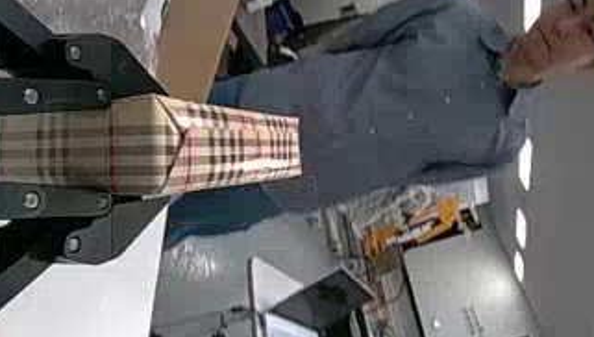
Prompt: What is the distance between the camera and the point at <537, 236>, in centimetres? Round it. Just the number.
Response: 595

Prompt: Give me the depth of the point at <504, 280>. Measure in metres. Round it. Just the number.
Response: 8.38

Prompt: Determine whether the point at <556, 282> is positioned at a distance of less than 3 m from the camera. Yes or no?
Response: no

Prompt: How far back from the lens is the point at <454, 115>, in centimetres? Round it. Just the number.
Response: 83

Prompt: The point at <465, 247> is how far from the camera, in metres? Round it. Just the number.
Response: 8.95

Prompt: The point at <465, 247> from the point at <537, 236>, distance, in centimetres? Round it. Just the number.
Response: 310

